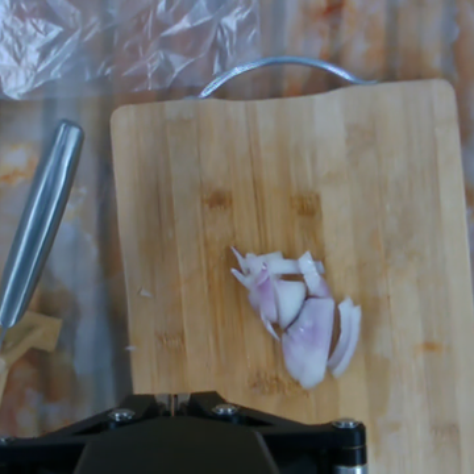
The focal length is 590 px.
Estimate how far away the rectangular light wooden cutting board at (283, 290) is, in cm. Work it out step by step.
Physical size ≈ 23.3 cm
Edge pixels: (128, 304), (469, 274)
Apparent size = √((469 − 128)² + (304 − 274)²) = 342 px
Distance = focal length × physical size / apparent size = 590 × 23.3 / 342 = 40.2 cm
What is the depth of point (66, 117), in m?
0.42
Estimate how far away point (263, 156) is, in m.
0.41
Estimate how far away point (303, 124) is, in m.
0.41
